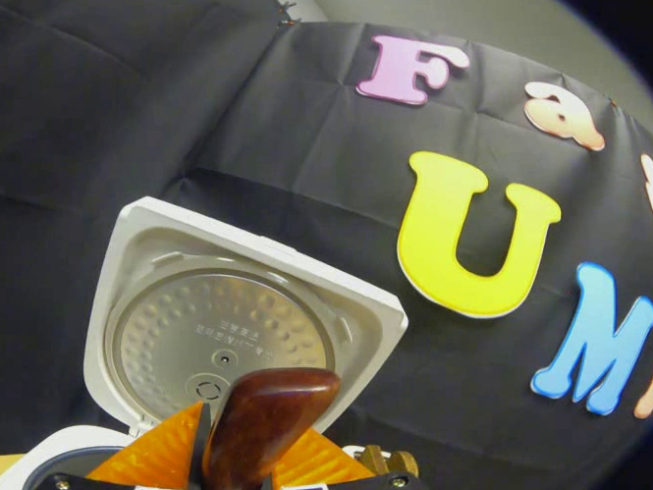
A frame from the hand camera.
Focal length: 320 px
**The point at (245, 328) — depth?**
217 mm.

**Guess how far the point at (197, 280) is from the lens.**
202 mm.

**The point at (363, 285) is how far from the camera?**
240 mm.

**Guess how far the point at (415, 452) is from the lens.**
470 mm.

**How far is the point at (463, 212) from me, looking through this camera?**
589 mm.

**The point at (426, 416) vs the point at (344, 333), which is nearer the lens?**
The point at (344, 333).

